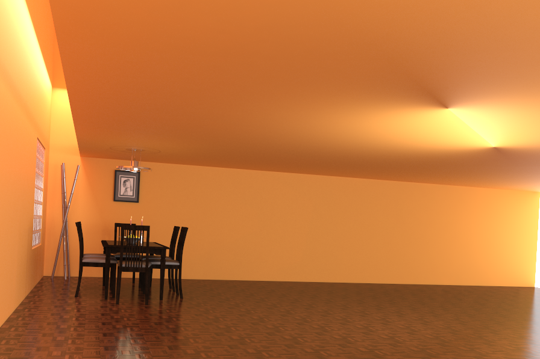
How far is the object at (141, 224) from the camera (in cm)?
596.7
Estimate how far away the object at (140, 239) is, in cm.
620.1
